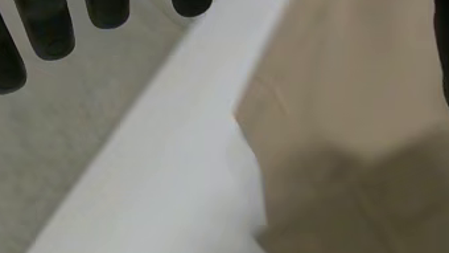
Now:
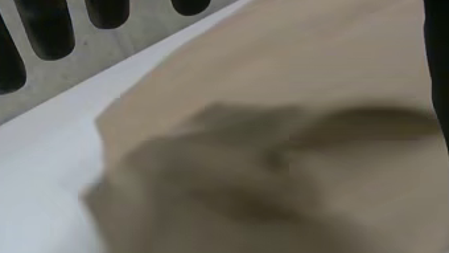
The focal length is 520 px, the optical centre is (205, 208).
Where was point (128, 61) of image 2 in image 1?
[192, 34]
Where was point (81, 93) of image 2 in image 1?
[164, 86]
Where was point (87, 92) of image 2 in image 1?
[170, 81]
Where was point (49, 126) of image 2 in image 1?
[154, 130]
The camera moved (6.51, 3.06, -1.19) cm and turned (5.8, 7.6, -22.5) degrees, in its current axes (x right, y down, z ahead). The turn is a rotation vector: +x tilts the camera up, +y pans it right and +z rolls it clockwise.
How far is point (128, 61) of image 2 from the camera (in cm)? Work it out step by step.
In image 1: (192, 34)
Lens distortion: small
With the camera's turn undone = (192, 34) rotated by (-5.8, -7.6, 22.5) degrees = (182, 84)
Parallax in x = 182 - 128 = 54 px
Pixels from centre = 182 - 205 = -23 px
Depth = (focal length · move right - pixels from centre · move ahead) / parallax = (520 · 6.51 - (-23) · (-1.19)) / 54 = (3385.2 - 27.37) / 54 = 3357.83 / 54 = 62.2 cm
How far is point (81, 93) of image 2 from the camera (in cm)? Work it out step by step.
In image 1: (164, 86)
Lens distortion: small
With the camera's turn undone = (164, 86) rotated by (-5.8, -7.6, 22.5) degrees = (137, 118)
Parallax in x = 137 - 81 = 56 px
Pixels from centre = 137 - 205 = -68 px
Depth = (focal length · move right - pixels from centre · move ahead) / parallax = (520 · 6.51 - (-68) · (-1.19)) / 56 = (3385.2 - 80.92) / 56 = 3304.28 / 56 = 59.0 cm
